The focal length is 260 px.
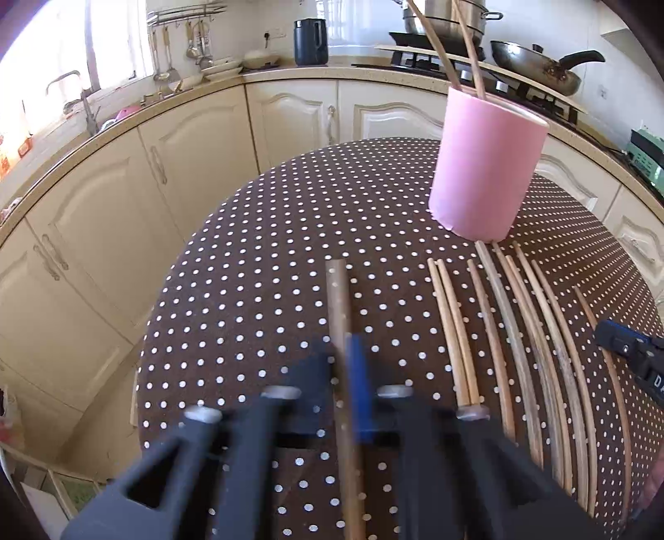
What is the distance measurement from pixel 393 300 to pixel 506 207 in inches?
4.67

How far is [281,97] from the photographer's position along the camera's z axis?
2.286 ft

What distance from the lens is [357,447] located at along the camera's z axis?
98mm

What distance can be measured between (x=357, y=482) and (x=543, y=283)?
191 millimetres

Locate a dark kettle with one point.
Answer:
(309, 42)

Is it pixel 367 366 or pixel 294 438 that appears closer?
pixel 294 438

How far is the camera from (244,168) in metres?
0.935

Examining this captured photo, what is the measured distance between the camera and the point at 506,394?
4.13 inches

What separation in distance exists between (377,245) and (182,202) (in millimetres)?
842

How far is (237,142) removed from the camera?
0.836m

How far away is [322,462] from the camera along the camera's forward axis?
9.4 cm

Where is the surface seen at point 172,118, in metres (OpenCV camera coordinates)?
(-0.506, -0.497, 0.561)

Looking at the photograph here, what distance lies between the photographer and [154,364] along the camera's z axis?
120 mm

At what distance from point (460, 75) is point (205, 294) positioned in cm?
78.0

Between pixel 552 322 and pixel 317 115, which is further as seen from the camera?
pixel 317 115

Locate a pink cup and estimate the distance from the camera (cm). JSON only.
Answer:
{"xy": [486, 166], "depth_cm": 14.0}

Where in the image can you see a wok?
[535, 67]

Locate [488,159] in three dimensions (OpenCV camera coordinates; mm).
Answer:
(103, -79, 135)

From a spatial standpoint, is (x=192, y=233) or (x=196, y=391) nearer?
(x=196, y=391)

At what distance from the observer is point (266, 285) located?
0.159 m
